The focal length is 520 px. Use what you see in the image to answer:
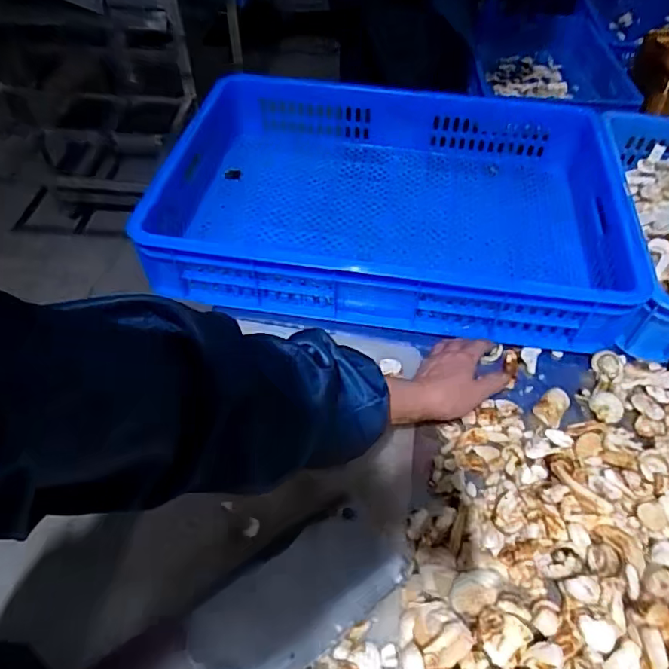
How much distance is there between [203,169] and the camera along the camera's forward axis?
757mm

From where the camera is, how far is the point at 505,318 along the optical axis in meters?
0.600

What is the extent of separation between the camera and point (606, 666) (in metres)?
0.412

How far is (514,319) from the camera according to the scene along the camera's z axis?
23.56 inches

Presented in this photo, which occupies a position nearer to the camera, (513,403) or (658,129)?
(513,403)

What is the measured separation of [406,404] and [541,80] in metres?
1.448

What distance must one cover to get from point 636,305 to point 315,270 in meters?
0.351

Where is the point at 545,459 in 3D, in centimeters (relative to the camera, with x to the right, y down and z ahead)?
(21.6, 12.8, 53.1)

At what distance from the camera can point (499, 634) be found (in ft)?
1.386

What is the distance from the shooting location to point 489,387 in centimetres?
52.8

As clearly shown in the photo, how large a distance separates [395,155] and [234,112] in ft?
0.888

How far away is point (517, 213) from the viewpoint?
0.756 m

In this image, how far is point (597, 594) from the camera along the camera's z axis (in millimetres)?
432

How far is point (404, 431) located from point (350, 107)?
1.800 feet

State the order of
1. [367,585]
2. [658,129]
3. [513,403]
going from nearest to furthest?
[367,585]
[513,403]
[658,129]

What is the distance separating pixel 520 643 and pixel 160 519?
33.0 centimetres

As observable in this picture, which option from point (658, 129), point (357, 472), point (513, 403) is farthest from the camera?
point (658, 129)

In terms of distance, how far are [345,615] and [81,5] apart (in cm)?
157.5

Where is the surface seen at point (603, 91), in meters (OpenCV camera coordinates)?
(0.752, -0.678, 1.446)

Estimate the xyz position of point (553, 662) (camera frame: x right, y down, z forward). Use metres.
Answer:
(0.169, 0.253, 0.400)

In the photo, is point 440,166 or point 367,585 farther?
point 440,166

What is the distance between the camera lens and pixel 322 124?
87.4 cm

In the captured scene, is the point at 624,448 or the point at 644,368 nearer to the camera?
the point at 624,448
